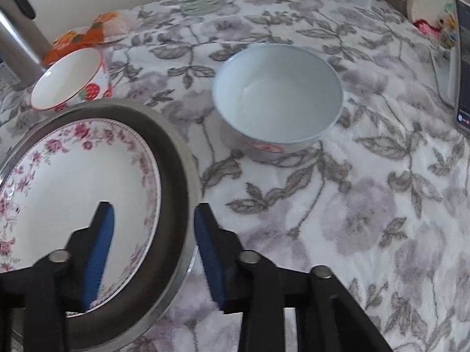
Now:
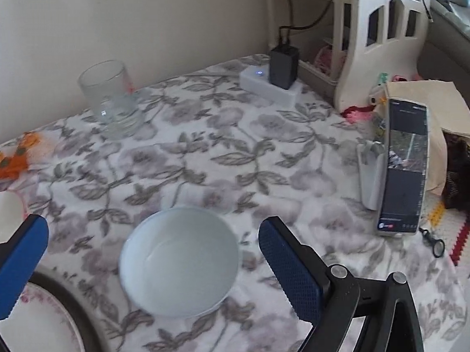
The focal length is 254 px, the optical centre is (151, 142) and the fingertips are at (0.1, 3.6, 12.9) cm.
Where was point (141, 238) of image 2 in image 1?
[237, 70]
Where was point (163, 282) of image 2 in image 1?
[260, 114]
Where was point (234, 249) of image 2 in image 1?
[335, 87]
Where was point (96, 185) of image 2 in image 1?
[179, 45]
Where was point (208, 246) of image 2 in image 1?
[306, 86]
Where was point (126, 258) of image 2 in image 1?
[219, 86]
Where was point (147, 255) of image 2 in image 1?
[244, 87]
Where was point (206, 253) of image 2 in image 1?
[304, 95]
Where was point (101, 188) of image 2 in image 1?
[184, 46]
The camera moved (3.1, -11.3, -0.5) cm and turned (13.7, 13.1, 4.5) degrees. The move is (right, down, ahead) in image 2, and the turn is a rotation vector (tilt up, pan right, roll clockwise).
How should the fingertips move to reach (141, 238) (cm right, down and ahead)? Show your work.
Same point in image 1: (237, 70)
Lens distortion: too large to triangulate
Estimated depth ≈ 24.4 cm
Right of the camera ≈ -1.0 cm
Down from the camera ≈ 9.8 cm
Offset = (right, down, depth) − fingertips = (-1.0, 9.8, 24.4) − (0.1, 3.6, 12.9) = (-1.1, 6.2, 11.5) cm
Would the fingertips close on that exact spot? no
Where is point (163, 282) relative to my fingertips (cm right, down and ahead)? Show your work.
Same point in image 1: (260, 114)
Lens distortion: too large to triangulate
Estimated depth ≈ 23.0 cm
Right of the camera ≈ 1.2 cm
Down from the camera ≈ 14.3 cm
Offset = (right, down, depth) − fingertips = (1.2, 14.3, 23.0) − (0.1, 3.6, 12.9) = (1.1, 10.7, 10.1) cm
Would the fingertips close on that exact spot? no
